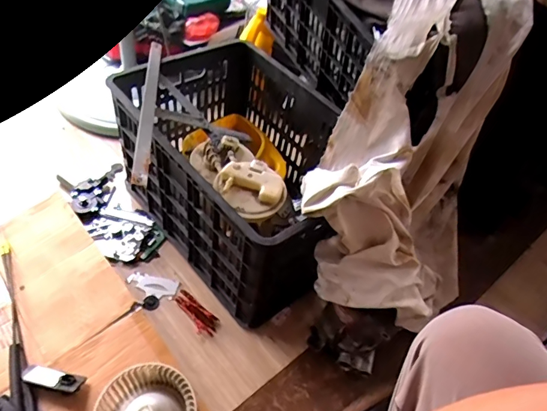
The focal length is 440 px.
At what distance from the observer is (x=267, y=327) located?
0.851 m

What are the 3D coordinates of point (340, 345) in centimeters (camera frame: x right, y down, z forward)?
(12.1, 25.1, 79.6)

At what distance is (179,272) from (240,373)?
9.53 inches

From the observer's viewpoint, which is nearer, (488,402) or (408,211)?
(488,402)

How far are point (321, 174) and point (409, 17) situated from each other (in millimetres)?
347

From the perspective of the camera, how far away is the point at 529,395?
0.942 ft

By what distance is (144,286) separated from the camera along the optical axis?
88.1 centimetres

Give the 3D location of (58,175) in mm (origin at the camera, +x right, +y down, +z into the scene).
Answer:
(-499, -70, 1026)

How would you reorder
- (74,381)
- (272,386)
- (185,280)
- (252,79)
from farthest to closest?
(252,79) > (185,280) > (272,386) > (74,381)

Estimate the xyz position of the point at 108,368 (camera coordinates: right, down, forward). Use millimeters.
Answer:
(-275, 272, 738)

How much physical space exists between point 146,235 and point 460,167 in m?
0.686

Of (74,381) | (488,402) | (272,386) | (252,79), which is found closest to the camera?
(488,402)

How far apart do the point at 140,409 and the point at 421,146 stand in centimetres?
66.5

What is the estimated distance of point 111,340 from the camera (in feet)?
2.513

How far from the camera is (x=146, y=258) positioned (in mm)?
918

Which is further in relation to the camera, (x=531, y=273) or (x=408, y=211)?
(x=531, y=273)

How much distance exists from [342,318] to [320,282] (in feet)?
0.229

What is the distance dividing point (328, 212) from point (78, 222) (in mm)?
537

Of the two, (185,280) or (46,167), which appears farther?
(46,167)

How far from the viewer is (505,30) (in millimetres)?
774

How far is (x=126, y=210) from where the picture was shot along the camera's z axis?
0.981m

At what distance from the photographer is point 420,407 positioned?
37.7 centimetres

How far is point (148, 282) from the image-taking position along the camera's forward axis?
0.887m
